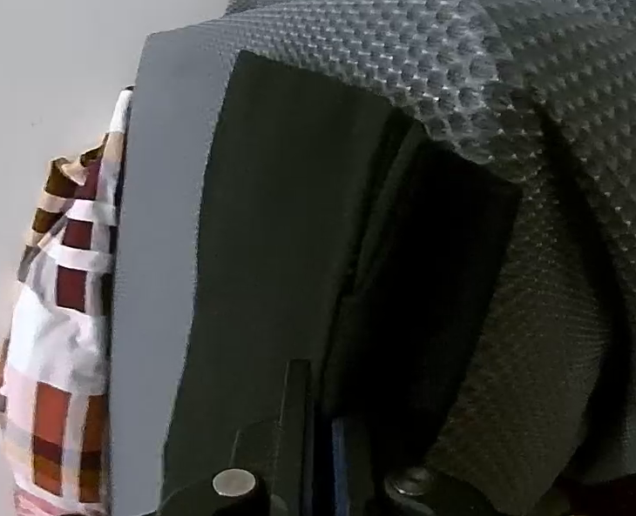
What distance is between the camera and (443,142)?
0.329 feet

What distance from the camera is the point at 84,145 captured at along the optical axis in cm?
66.0

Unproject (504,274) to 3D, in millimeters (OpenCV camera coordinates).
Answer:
(36, 3, 102)

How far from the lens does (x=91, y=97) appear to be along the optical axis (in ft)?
2.11

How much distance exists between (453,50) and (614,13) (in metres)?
0.10

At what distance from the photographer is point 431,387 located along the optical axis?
102 mm

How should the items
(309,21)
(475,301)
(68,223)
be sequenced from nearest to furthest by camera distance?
(475,301), (309,21), (68,223)

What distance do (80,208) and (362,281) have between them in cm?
55.2

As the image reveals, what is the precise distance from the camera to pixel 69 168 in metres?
0.60

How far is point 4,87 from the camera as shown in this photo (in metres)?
0.59

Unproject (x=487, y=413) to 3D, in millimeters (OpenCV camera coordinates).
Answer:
(37, 34, 110)

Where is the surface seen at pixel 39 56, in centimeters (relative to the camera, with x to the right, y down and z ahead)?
(-36.1, -25.9, 59.8)

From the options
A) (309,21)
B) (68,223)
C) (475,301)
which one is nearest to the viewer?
(475,301)

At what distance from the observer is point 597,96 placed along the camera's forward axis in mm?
98

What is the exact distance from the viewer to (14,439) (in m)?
0.61

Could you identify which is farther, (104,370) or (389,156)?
(104,370)

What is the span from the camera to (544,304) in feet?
0.35

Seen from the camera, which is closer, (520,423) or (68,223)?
(520,423)

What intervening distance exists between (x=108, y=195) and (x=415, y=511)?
0.57m

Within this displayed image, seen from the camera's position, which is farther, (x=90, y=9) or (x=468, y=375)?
(x=90, y=9)

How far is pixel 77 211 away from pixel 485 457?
1.855 ft

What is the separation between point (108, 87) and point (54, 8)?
0.13m
